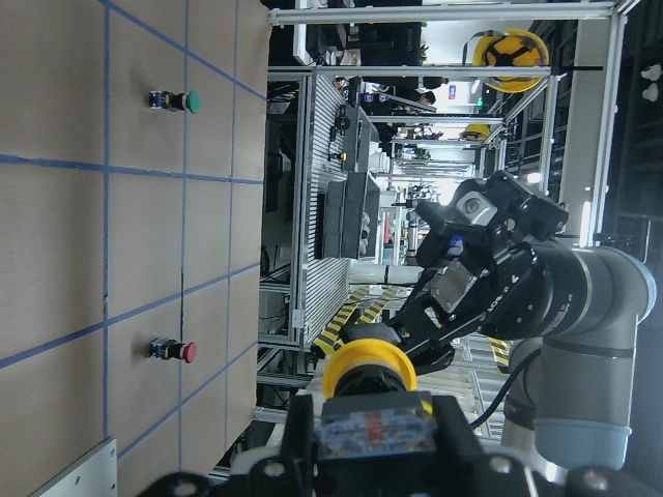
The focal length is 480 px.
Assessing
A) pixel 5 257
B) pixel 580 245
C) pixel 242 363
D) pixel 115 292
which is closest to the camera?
pixel 580 245

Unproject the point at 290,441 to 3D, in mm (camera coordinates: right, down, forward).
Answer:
(-12, 50, 127)

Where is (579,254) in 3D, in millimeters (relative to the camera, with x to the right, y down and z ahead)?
(182, 3, 357)

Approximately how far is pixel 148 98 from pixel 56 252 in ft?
1.061

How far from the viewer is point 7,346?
1.882ft

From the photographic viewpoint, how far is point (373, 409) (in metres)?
0.146

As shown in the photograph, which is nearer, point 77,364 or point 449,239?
point 449,239

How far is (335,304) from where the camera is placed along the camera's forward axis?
282.4 centimetres

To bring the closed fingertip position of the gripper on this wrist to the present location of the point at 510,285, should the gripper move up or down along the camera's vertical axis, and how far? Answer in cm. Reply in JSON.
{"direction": "up", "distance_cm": 3.5}

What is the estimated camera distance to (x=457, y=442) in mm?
125

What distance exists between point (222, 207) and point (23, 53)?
0.612 metres

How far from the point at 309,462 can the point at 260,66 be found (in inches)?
53.37

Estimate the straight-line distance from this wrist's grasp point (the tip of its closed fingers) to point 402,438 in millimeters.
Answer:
29

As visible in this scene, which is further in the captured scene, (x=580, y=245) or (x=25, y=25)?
(x=25, y=25)

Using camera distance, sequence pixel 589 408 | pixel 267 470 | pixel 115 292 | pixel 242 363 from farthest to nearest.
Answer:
pixel 242 363 > pixel 115 292 > pixel 589 408 > pixel 267 470

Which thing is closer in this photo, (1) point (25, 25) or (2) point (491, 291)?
(2) point (491, 291)

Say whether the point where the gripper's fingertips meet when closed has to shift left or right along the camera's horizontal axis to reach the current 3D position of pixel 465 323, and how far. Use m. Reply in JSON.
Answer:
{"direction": "right", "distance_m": 0.072}

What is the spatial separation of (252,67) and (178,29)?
0.392m

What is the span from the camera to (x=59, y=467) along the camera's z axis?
67.5 centimetres

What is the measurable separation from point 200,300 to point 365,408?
983 millimetres

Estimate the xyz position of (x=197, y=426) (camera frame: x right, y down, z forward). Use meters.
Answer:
(-0.315, 0.404, 1.103)

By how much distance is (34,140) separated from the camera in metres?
0.592

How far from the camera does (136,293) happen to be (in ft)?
2.724

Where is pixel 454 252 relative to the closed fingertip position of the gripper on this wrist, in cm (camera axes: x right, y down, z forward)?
(7.4, -5.6, 18.6)

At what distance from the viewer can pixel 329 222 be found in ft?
7.541

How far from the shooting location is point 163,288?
2.998 ft

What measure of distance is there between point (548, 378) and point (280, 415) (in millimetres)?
1175
